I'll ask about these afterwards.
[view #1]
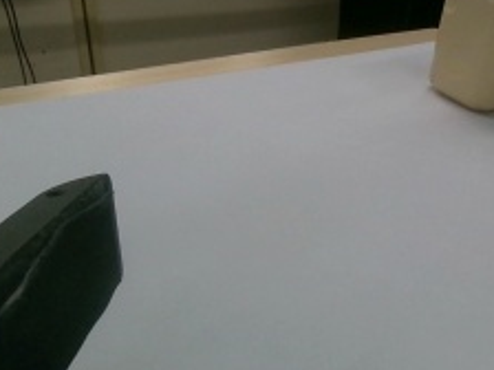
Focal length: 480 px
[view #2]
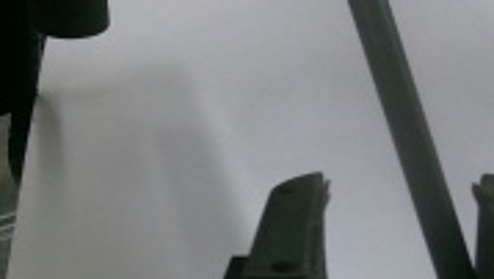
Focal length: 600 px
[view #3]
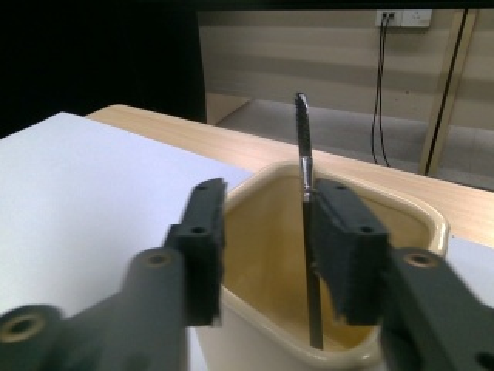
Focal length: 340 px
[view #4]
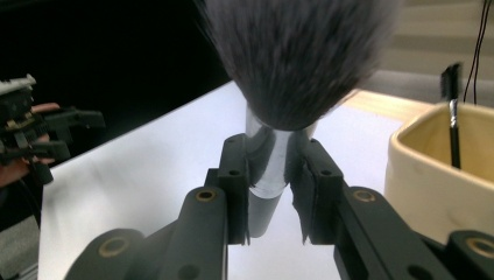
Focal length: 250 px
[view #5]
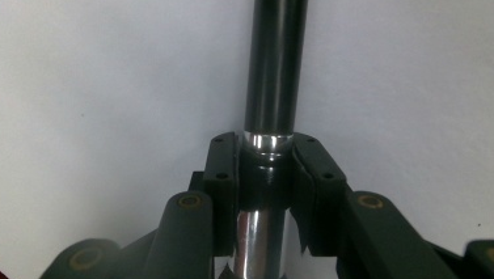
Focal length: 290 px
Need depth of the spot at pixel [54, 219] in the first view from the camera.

8 centimeters

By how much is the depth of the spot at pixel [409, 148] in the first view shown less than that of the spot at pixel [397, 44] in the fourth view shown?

95 centimeters

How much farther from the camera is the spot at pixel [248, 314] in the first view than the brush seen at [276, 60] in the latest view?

15 centimeters

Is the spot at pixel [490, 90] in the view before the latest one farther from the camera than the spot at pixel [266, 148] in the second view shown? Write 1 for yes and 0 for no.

1

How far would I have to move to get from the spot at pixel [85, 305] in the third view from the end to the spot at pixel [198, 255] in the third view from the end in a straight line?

21 centimeters

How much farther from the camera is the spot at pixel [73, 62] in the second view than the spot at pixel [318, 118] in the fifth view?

27 centimeters

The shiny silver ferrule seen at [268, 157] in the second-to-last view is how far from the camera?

8 centimeters

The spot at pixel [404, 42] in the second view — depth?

30 centimeters

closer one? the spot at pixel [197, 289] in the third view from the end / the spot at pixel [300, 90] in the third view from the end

the spot at pixel [197, 289] in the third view from the end

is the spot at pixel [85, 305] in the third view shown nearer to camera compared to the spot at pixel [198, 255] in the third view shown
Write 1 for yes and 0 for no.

0

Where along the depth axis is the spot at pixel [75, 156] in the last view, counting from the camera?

11 centimeters

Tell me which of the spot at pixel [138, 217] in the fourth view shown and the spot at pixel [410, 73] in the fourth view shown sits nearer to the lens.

the spot at pixel [138, 217] in the fourth view shown

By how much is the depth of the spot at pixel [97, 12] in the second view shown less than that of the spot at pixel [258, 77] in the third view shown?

134 centimeters

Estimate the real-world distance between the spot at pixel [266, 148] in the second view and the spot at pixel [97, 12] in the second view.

9 centimeters

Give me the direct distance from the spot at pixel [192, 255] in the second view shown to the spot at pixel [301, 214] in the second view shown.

14 centimeters

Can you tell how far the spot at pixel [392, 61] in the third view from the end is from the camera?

120 centimeters

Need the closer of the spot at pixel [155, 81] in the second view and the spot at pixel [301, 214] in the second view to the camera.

the spot at pixel [301, 214] in the second view

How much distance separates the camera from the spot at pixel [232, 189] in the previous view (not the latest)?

8 centimeters

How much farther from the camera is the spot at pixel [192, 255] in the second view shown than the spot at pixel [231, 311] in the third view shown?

13 centimeters

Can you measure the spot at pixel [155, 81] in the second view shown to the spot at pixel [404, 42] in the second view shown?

13 centimeters

